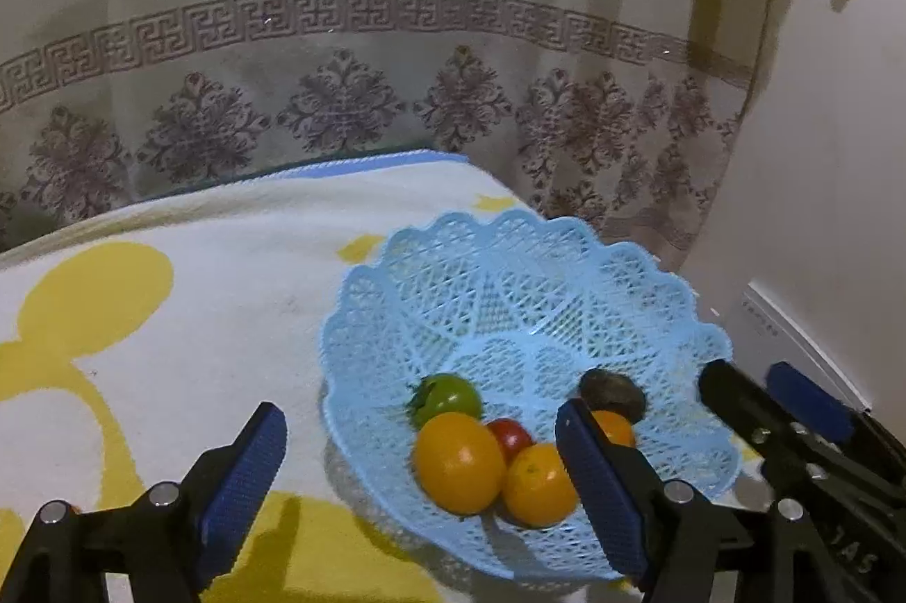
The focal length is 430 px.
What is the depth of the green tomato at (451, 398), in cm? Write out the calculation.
Actual size ≈ 3.4 cm
Edges: (408, 406), (479, 393)
Apparent size = √((479 − 408)² + (406 − 393)²) = 72 px
Distance from the camera = focal length × actual size ÷ apparent size = 430 × 3.4 ÷ 72 = 20.3 cm
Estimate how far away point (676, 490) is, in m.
0.068
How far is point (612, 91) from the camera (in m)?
0.464
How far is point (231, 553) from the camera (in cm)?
7.2
